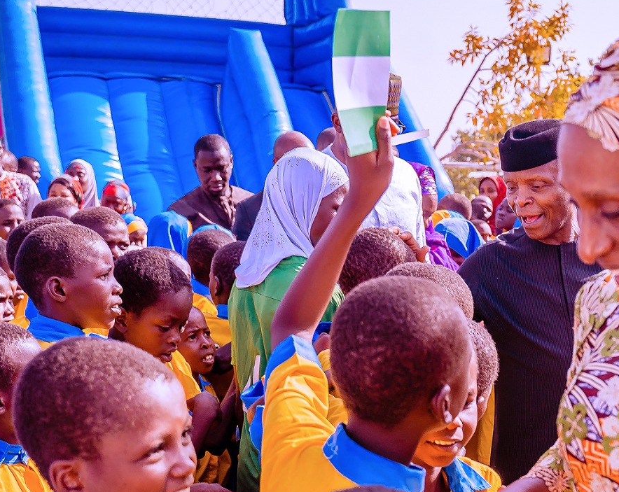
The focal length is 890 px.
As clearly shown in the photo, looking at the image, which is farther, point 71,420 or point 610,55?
point 71,420

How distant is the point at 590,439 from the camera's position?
1487mm

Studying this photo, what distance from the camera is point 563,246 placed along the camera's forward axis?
3.25 meters

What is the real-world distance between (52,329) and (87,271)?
0.84 feet

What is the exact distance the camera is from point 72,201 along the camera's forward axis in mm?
6506

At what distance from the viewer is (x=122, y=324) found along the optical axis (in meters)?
3.64

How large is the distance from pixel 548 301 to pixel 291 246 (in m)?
0.97

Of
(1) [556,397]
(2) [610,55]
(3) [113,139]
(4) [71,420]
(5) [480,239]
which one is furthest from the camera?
(3) [113,139]

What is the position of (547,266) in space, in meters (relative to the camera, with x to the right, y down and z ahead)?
(0.88, 0.08, 3.25)

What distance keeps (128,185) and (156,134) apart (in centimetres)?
109

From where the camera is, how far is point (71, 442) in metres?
1.73

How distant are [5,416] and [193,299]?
76.6 inches

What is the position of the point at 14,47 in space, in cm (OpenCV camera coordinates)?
(-347, -231, 1081)

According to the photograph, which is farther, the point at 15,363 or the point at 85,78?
the point at 85,78

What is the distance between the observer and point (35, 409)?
69.2 inches

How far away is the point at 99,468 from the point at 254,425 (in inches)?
27.2

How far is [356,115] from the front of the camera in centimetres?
176

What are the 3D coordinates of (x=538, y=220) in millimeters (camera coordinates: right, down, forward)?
(836, -94, 3227)

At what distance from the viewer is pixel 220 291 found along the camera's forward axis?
14.6 ft

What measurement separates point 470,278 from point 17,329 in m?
1.67

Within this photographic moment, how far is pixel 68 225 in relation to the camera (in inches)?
139

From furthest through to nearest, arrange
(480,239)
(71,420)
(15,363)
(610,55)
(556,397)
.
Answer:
(480,239) → (556,397) → (15,363) → (71,420) → (610,55)
